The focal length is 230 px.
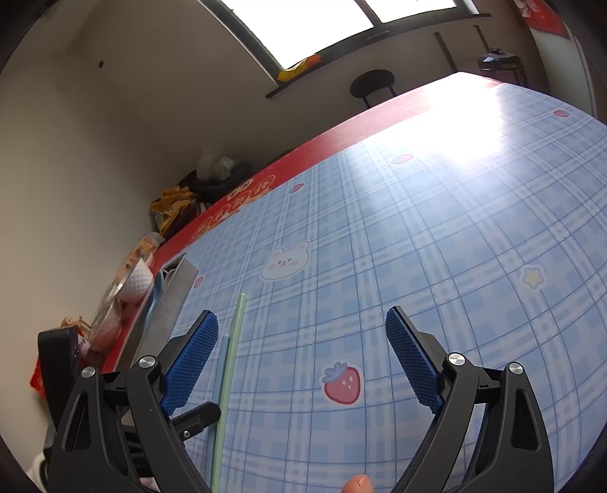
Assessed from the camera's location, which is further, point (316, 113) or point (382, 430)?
point (316, 113)

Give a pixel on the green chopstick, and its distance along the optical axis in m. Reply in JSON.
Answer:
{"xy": [230, 364], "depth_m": 0.185}

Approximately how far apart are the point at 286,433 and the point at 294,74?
1.324 meters

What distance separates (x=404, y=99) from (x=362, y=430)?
0.574m

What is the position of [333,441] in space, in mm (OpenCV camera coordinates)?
(19, 106, 99)

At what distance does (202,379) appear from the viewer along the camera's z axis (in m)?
0.195

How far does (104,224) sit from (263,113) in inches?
39.35

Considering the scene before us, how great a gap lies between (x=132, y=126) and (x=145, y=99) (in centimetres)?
19.8

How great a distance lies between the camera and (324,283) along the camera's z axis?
193 millimetres

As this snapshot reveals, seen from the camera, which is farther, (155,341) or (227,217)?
(227,217)

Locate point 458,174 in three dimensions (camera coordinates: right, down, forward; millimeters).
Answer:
(151, -74, 176)

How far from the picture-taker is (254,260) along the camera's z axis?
0.960 ft

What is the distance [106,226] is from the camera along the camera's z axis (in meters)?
0.816

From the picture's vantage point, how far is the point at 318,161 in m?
0.406

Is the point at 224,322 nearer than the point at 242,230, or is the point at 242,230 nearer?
the point at 224,322

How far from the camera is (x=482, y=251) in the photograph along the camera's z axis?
0.393 feet

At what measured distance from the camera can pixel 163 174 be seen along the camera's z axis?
1.230 m

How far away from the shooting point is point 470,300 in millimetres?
108
